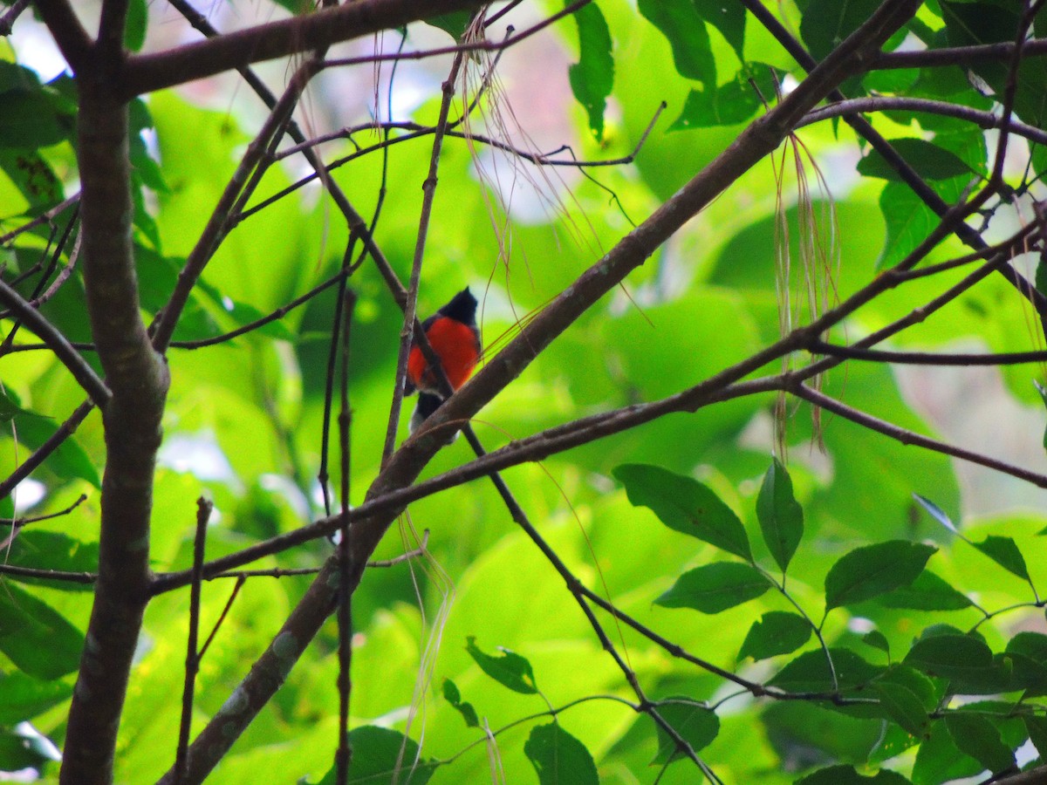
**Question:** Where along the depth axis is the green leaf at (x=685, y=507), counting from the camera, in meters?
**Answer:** Measured from the camera, the green leaf at (x=685, y=507) is 0.741 m away.

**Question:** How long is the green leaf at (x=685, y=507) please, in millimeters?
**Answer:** The length of the green leaf at (x=685, y=507) is about 80 mm.

